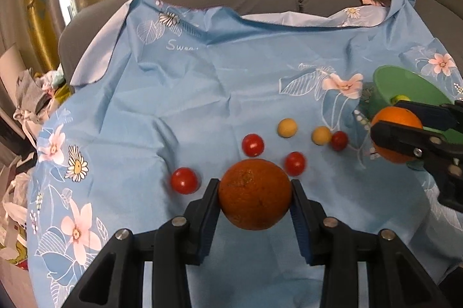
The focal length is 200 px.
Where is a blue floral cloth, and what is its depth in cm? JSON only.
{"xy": [186, 82], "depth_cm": 30.8}
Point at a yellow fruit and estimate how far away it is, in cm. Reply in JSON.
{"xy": [321, 135], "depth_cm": 25.6}
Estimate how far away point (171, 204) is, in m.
0.179
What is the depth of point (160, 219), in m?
0.164
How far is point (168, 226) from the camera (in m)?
0.070
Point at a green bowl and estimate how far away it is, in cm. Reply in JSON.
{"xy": [391, 81], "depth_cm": 30.3}
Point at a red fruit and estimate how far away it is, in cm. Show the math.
Pixel: (252, 143)
Edge pixels: (242, 145), (264, 145)
Apparent size = 264 - 242 = 22 px
Physical size: about 2.7 cm
Depth = focal length * physical size / apparent size = 200 * 2.7 / 22 = 24.5 cm
